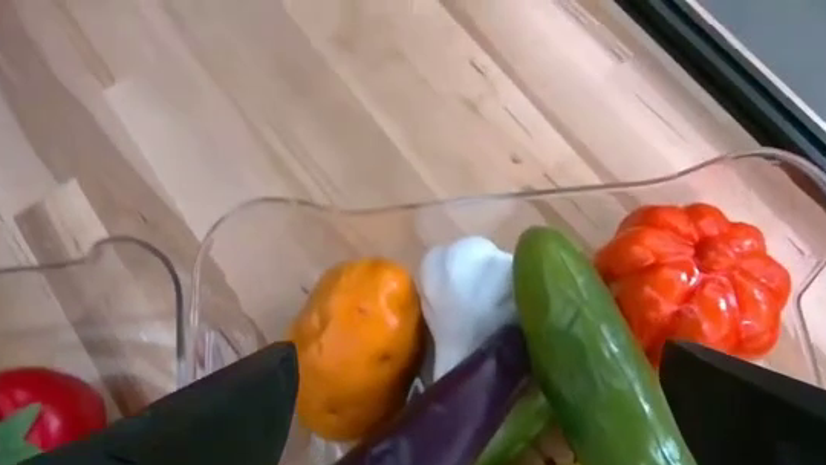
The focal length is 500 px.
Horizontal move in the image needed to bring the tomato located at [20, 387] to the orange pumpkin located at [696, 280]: right.
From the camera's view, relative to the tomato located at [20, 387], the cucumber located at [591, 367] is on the right.
